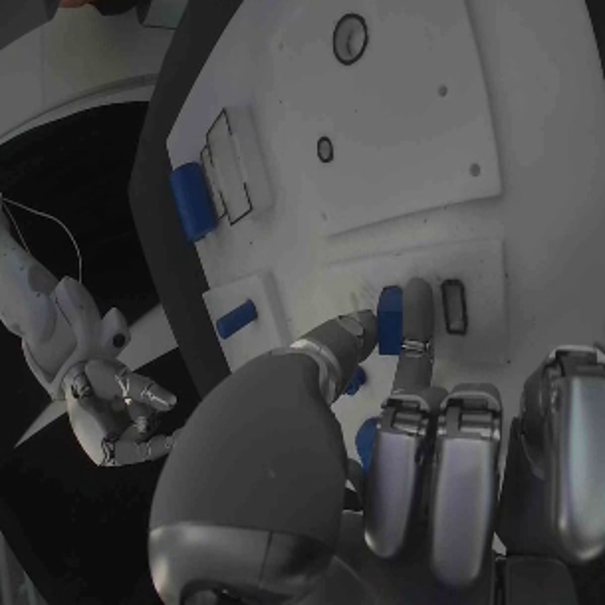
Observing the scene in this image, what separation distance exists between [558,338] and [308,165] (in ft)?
0.503

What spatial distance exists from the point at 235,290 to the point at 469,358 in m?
0.214

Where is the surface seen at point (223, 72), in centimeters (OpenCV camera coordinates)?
(-7.1, -15.5, 20.2)

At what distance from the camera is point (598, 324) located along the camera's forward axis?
71mm

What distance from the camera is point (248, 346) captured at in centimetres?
28.6

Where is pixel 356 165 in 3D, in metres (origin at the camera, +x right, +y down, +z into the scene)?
(0.026, -0.058, 0.136)

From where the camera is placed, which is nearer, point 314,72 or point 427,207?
point 427,207

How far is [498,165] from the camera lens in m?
0.087

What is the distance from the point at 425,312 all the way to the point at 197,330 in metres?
0.419

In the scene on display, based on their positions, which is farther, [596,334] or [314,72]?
[314,72]

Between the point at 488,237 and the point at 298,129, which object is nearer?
the point at 488,237

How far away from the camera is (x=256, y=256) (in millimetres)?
245

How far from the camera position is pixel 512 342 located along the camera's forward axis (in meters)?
0.106

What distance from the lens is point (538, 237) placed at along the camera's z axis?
8.5 centimetres

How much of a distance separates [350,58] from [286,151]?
0.070 metres

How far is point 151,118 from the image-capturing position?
344mm

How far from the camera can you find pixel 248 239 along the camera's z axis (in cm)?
24.5

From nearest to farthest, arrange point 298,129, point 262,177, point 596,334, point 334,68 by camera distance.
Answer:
point 596,334, point 334,68, point 298,129, point 262,177

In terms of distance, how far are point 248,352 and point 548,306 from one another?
0.266m

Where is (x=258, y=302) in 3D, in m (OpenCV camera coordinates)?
(-0.039, 0.000, 0.243)

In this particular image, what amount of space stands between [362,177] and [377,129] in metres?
0.022

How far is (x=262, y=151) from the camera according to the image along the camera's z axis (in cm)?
19.7

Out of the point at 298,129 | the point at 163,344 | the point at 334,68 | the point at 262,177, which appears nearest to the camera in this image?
the point at 334,68
